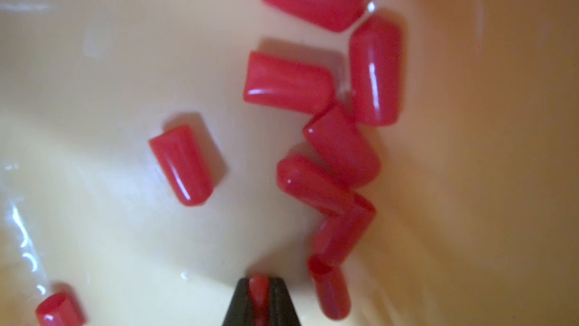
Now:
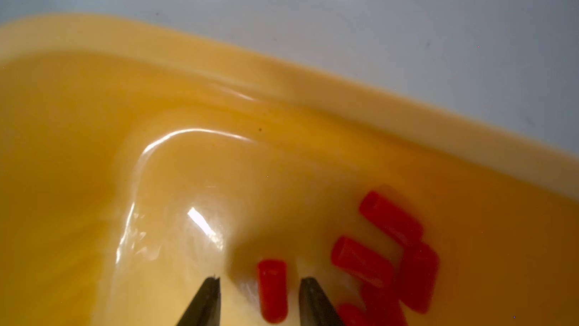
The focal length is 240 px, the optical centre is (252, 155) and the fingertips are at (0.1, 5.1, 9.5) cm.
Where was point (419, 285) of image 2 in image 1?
[381, 86]
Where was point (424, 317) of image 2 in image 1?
[393, 126]
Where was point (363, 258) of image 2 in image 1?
[286, 77]
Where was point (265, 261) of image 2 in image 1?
[164, 128]
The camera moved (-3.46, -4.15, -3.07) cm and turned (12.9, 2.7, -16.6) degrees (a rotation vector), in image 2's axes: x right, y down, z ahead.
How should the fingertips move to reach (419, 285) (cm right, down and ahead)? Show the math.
Match in image 1: (381, 86)
Lens distortion: small, but non-square pixels can throw off triangulation
Depth by eye ~ 9.5 cm
Right of the camera ~ 6.6 cm
Down from the camera ~ 4.8 cm
From the fingertips = (right, down, depth) - fingertips = (6.6, 4.8, 9.5) - (0.1, 5.1, 9.5) = (6.5, -0.3, 0.0) cm
Is that point where the fingertips would close? no
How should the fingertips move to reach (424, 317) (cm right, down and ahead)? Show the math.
Match in image 1: (393, 126)
Lens distortion: small, but non-square pixels can throw off triangulation
Depth by eye ~ 10.2 cm
Right of the camera ~ 7.3 cm
Down from the camera ~ 6.4 cm
From the fingertips = (right, down, depth) - fingertips = (7.3, 6.4, 10.2) - (0.1, 5.1, 9.5) = (7.2, 1.3, 0.7) cm
Is that point where the fingertips would close? no
